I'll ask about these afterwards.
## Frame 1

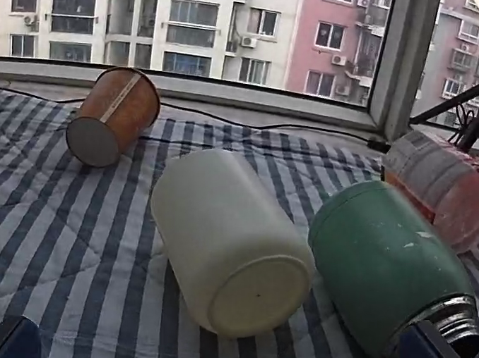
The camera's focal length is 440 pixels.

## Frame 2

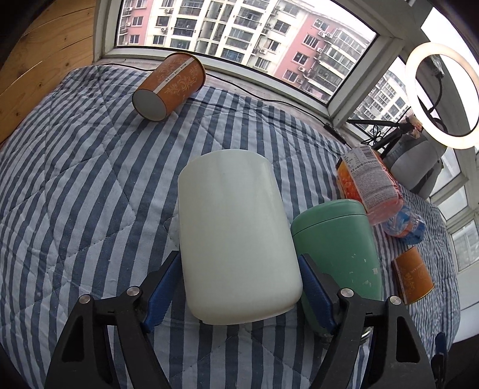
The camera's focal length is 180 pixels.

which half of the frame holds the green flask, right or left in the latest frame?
right

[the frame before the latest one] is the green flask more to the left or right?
right

